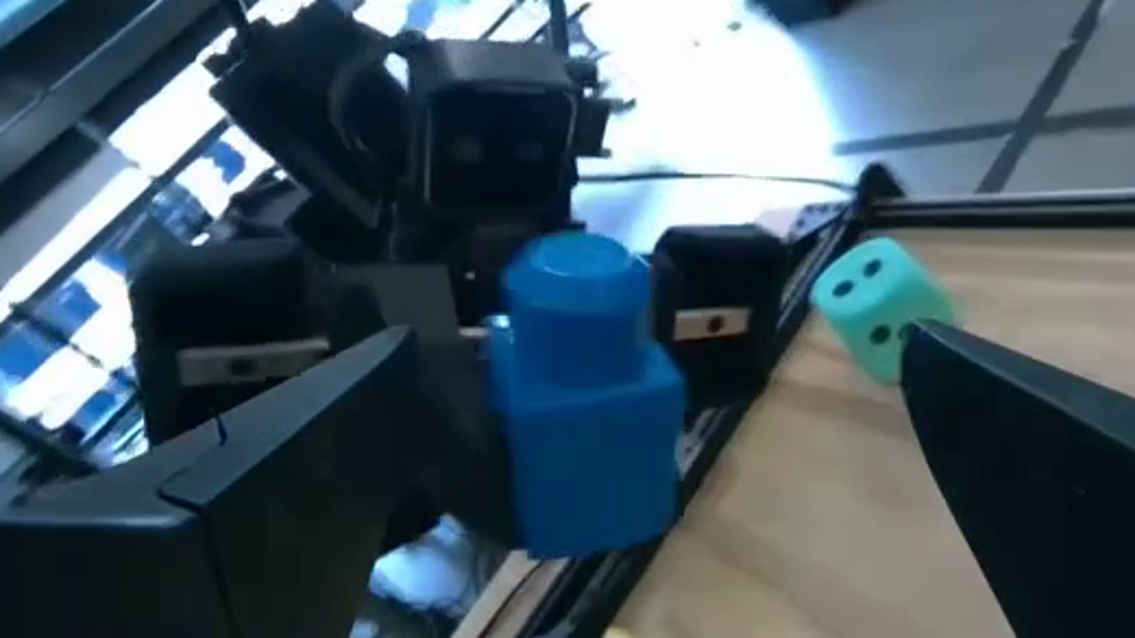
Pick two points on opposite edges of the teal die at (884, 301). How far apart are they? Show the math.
Real size ≈ 8.6 cm
Edges: (841, 345), (922, 264)
Size in pixels = √((922 − 841)² + (345 − 264)²) = 115 px
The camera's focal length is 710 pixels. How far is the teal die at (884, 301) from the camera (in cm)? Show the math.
Depth = focal length × real size / size in pixels = 710 × 8.6 / 115 = 53.1 cm
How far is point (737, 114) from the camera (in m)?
3.44
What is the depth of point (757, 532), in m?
0.56
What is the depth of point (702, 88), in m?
4.06
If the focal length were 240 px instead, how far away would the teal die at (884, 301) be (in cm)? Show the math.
Depth = focal length × real size / size in pixels = 240 × 8.6 / 115 = 17.9 cm
